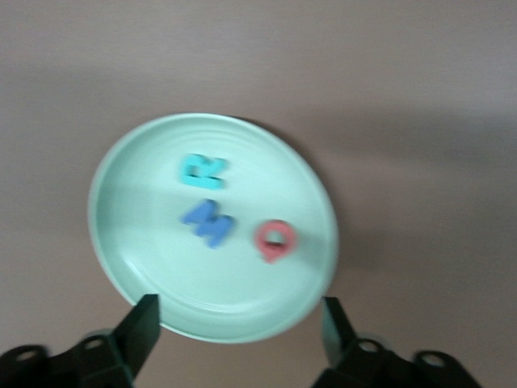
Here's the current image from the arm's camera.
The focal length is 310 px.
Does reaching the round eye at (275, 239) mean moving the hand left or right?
Easy: right.

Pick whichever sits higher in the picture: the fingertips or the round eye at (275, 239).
In the picture, the round eye at (275, 239) appears higher than the fingertips.

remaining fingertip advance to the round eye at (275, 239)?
About 0.101 m.

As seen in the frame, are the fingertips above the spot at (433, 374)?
Yes.

